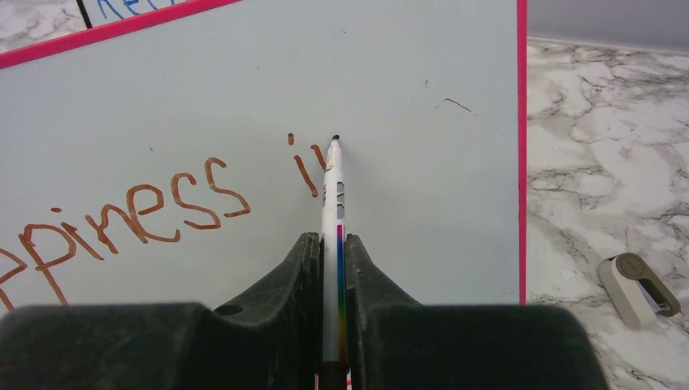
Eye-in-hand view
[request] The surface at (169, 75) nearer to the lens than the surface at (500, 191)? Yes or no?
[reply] yes
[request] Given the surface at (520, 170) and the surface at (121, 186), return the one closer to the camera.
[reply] the surface at (121, 186)
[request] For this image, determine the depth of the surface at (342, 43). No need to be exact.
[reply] 18 cm
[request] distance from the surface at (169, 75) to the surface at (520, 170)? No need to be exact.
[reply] 22 cm
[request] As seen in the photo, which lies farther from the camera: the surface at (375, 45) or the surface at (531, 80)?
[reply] the surface at (531, 80)
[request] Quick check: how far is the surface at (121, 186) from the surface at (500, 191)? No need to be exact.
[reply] 23 cm
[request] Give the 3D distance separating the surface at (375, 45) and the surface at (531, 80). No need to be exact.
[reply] 36 cm
